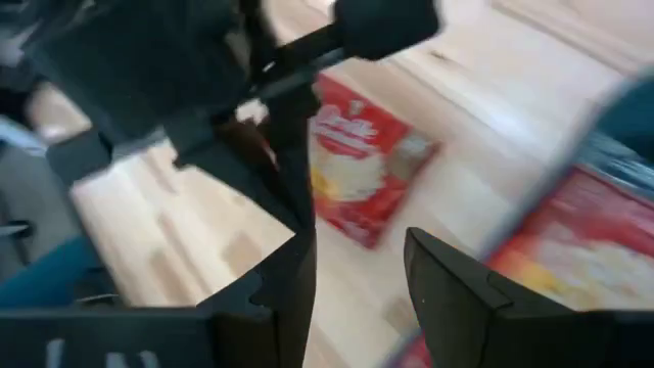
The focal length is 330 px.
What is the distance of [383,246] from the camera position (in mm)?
266

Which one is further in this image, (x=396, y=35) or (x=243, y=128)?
(x=243, y=128)

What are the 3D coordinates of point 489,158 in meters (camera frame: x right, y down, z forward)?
(0.119, -0.020, 0.241)

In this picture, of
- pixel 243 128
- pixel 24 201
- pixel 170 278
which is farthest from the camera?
pixel 24 201

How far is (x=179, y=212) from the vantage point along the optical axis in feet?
1.225

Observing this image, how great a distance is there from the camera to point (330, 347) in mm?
272

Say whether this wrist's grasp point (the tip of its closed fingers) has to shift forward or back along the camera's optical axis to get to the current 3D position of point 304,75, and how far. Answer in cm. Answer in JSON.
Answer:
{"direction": "forward", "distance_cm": 3.8}

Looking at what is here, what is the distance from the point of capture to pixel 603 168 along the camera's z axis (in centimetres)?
19.8

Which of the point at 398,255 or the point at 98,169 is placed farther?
the point at 398,255

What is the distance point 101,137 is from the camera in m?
0.144

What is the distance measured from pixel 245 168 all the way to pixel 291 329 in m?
0.102

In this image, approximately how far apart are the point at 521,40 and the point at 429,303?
0.242m

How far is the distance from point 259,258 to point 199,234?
82mm

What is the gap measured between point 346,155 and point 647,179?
19.8 cm

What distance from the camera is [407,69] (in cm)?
28.1

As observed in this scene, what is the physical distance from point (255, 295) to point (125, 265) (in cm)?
41.9

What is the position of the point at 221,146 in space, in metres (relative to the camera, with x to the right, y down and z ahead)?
(-0.048, -0.018, 0.148)

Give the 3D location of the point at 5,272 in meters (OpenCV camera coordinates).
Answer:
(-2.056, 0.550, 2.092)

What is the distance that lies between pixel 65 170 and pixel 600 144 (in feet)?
0.948

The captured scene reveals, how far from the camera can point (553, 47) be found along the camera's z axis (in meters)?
0.233

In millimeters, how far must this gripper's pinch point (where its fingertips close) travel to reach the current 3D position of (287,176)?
70

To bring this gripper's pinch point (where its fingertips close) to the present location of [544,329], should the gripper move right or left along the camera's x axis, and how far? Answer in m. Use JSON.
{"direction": "right", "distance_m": 0.020}

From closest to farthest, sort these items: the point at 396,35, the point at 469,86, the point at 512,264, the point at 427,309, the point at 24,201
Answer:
the point at 427,309
the point at 396,35
the point at 512,264
the point at 469,86
the point at 24,201

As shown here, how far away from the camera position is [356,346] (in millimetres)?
263

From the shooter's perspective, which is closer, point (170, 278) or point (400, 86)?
point (400, 86)

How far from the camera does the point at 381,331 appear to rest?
0.840 ft

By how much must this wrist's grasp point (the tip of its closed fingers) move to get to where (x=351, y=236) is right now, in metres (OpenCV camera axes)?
(0.009, 0.024, 0.171)
